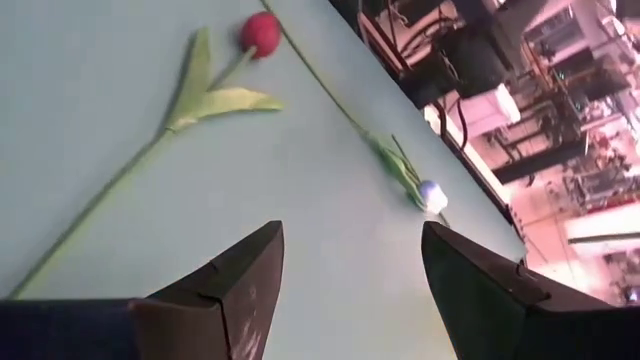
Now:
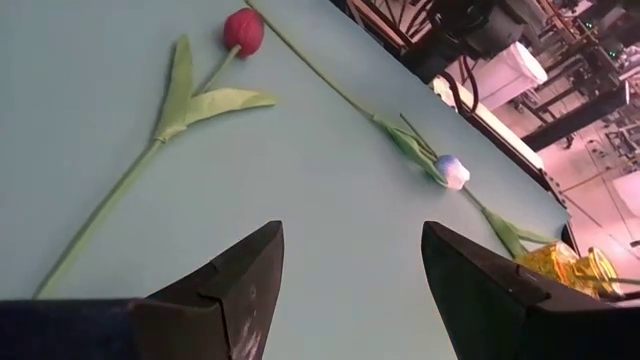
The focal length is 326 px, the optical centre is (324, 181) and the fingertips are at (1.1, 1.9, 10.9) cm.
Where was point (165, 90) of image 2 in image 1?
[179, 82]
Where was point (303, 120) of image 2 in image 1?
[304, 128]
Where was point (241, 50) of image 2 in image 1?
[257, 51]
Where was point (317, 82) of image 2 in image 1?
[320, 93]
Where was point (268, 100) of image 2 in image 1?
[276, 104]
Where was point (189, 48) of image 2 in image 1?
[208, 43]
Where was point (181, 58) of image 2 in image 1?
[200, 51]
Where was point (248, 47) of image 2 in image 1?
[263, 49]
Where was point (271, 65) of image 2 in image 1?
[281, 70]
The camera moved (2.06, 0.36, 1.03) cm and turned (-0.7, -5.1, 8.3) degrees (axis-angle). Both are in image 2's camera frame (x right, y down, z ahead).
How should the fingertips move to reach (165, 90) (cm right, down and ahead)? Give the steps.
Same point in image 1: (179, 82)
Lens distortion: small
Corrected for the turn = (179, 82) rotated by (0.7, 5.1, -8.3) degrees = (200, 101)
Shift in x = 200 − 165 = 35 px
Pixels from centre = 200 − 324 = -124 px
Depth = (focal length × move right − pixels from centre × move ahead) ÷ shift = (326 × 2.06 − (-124) × 1.03) ÷ 35 = (671.56 − (-127.72)) ÷ 35 = 799.28 ÷ 35 = 22.8 cm
Right of the camera ≈ -11.3 cm
Down from the camera ≈ -6.5 cm
From the fingertips = (right, down, depth) − fingertips = (-11.3, -6.5, 22.8) − (1.1, 1.9, 10.9) = (-12.4, -8.4, 11.9) cm
If I closed now, would that point be between the fingertips? no
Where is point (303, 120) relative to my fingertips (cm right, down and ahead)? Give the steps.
Same point in image 1: (304, 128)
Lens distortion: small
Corrected for the turn = (304, 128) rotated by (0.7, 5.1, -8.3) degrees = (325, 125)
Shift in x = 325 − 303 = 22 px
Pixels from centre = 325 − 324 = 1 px
Depth = (focal length × move right − pixels from centre × move ahead) ÷ shift = (326 × 2.06 − 1 × 1.03) ÷ 22 = (671.56 − 1.03) ÷ 22 = 670.53 ÷ 22 = 30.5 cm
Right of the camera = (x − centre x) × depth ÷ focal length = (303 − 324) × 30.5 ÷ 326 = -2.0 cm
Down from the camera = (y − centre y) × depth ÷ focal length = (120 − 181) × 30.5 ÷ 326 = -5.7 cm
From the fingertips = (right, down, depth) − fingertips = (-2.0, -5.7, 30.5) − (1.1, 1.9, 10.9) = (-3.1, -7.6, 19.6) cm
If I closed now, would that point be between the fingertips? no
